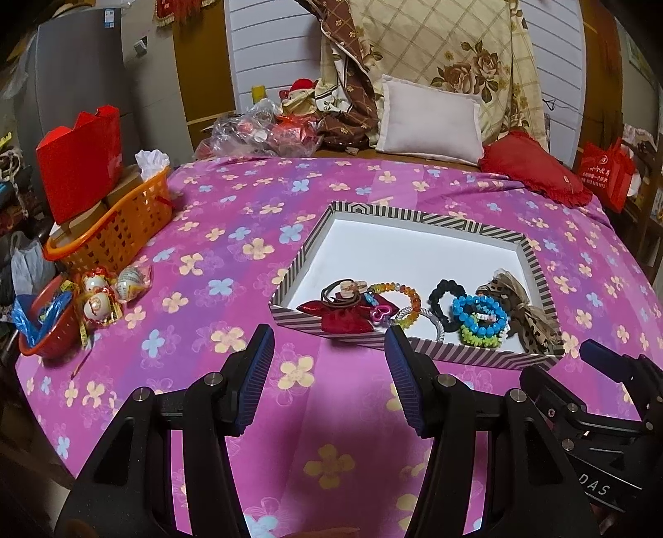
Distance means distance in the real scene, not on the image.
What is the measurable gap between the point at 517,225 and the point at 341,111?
27.42 inches

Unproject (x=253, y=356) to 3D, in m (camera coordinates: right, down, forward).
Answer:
(-0.029, 0.033, 0.093)

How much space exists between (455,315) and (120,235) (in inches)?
21.52

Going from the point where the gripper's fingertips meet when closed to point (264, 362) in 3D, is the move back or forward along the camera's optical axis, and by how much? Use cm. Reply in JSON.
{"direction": "back", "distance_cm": 2.8}

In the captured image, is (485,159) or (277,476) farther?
(485,159)

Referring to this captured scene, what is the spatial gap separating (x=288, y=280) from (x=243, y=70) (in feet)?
3.943

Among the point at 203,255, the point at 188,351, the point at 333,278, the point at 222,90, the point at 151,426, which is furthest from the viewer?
the point at 222,90

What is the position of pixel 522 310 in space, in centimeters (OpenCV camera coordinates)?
(22.3, 4.5, 22.8)

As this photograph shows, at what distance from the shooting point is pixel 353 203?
1.311 feet

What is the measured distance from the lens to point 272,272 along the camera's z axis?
347mm

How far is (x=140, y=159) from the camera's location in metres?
0.403

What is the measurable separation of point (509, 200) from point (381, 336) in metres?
0.531

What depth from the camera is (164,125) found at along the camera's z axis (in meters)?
1.110

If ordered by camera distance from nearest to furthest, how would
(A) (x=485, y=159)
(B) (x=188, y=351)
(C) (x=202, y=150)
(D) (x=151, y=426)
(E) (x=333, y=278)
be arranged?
1. (D) (x=151, y=426)
2. (B) (x=188, y=351)
3. (E) (x=333, y=278)
4. (A) (x=485, y=159)
5. (C) (x=202, y=150)

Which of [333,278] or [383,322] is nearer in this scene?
[383,322]

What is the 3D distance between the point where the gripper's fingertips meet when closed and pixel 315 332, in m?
0.135

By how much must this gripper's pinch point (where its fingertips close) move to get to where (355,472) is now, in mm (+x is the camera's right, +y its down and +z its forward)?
(23, 131, 30)

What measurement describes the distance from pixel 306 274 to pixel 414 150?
0.707m

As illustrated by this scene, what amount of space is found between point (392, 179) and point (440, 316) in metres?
0.391

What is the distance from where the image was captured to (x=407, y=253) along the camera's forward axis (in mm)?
354

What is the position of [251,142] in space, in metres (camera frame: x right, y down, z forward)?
(-0.266, -0.445, 0.778)

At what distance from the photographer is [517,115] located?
67.1 cm

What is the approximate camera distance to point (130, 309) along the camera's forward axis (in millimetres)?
303

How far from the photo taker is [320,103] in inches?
32.48

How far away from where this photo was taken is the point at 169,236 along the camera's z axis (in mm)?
440

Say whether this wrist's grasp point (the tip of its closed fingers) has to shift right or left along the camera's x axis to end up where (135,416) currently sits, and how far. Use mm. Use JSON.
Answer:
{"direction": "left", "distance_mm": 59}

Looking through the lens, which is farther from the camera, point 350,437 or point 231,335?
point 231,335
